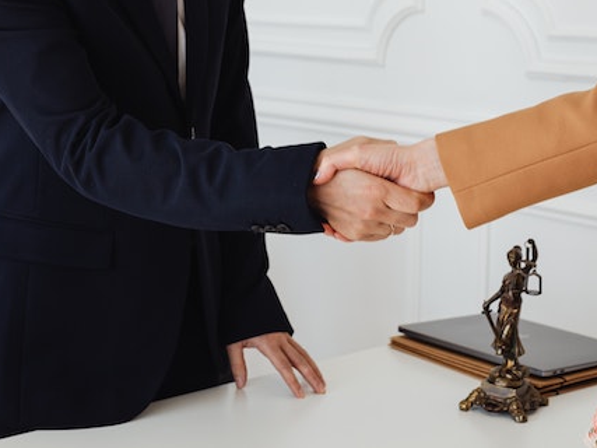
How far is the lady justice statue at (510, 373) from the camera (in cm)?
181.2
